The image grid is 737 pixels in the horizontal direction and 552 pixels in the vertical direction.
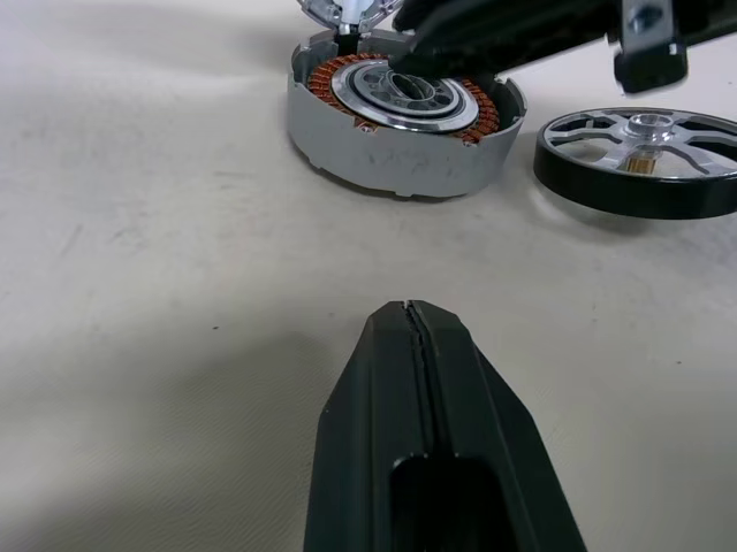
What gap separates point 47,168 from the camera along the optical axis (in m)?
0.156

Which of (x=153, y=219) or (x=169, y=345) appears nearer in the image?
(x=169, y=345)

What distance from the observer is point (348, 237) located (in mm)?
157

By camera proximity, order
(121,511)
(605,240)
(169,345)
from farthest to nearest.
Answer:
(605,240), (169,345), (121,511)

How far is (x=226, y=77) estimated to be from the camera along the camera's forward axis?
220mm

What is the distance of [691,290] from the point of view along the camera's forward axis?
0.165 meters

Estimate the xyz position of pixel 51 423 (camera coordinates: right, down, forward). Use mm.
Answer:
(-70, 33, 100)

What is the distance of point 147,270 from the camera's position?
0.437ft

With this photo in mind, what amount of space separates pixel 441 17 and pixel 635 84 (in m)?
0.066

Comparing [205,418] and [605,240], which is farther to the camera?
[605,240]

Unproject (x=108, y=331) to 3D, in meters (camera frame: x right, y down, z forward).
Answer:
(-0.067, 0.015, 0.118)

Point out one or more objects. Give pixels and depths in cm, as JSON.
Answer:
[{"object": "motor housing", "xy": [401, 121], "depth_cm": 16.8}, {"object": "spoked rotor", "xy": [645, 160], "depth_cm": 17.1}]

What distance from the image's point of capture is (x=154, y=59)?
0.221m

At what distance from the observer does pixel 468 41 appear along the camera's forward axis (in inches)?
5.67

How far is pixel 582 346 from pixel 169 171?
0.152 m

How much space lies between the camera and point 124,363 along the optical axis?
113 mm

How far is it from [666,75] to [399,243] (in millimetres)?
87

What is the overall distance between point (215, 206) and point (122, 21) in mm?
164
